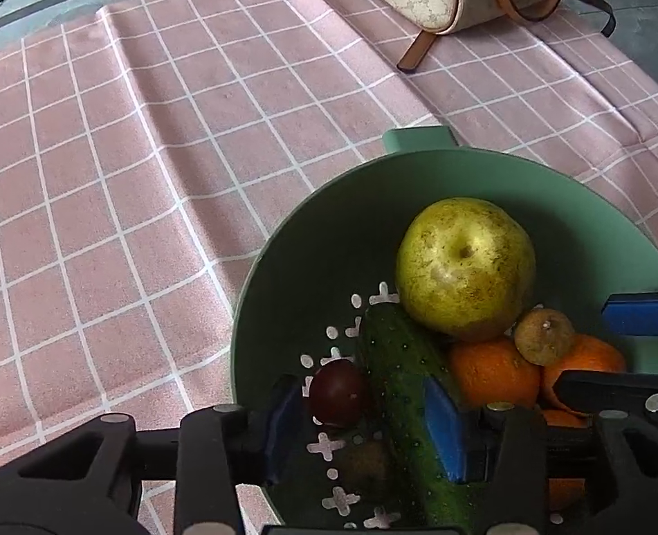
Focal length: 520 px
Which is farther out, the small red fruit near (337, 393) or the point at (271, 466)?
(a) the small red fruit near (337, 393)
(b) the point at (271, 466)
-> (a)
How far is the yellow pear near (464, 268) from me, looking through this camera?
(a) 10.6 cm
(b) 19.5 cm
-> (b)
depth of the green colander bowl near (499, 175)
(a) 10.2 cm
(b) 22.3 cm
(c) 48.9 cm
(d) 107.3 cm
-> (b)
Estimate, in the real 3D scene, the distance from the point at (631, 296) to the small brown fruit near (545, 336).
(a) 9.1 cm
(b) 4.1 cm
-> (b)
